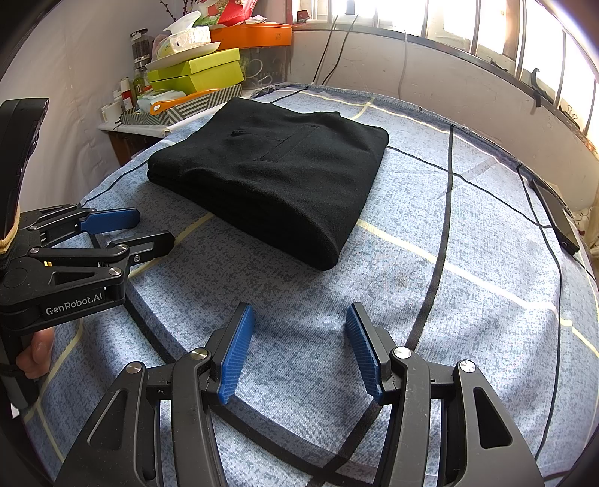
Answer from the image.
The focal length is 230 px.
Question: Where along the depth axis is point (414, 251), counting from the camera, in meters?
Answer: 0.152 m

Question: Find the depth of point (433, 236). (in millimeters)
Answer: 162 mm

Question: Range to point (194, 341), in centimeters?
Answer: 11.0 cm

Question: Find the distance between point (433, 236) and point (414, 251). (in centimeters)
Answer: 2.8 cm

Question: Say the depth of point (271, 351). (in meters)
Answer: 0.110 m

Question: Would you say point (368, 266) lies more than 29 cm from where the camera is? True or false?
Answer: False

